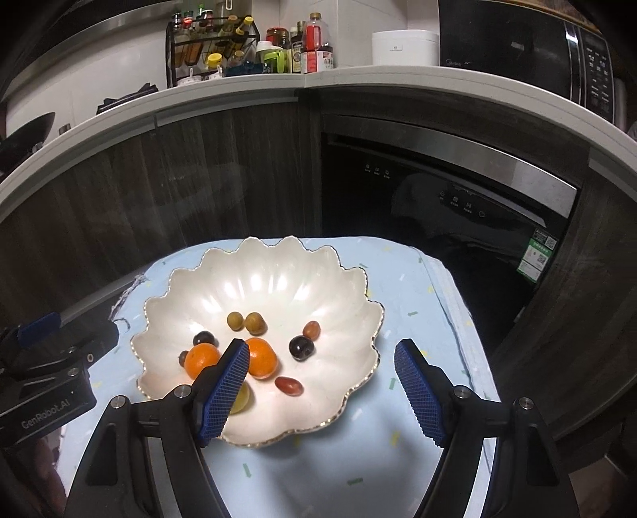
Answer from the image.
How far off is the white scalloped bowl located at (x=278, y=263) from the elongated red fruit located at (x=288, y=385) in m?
0.179 m

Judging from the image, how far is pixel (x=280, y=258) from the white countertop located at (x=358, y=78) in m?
0.388 m

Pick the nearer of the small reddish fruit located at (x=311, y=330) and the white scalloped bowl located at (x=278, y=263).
the small reddish fruit

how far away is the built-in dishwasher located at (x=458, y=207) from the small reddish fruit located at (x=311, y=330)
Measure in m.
0.327 m

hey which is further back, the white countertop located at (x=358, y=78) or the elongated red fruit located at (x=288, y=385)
the white countertop

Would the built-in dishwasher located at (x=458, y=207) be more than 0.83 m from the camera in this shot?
nope

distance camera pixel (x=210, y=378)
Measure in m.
0.079 m

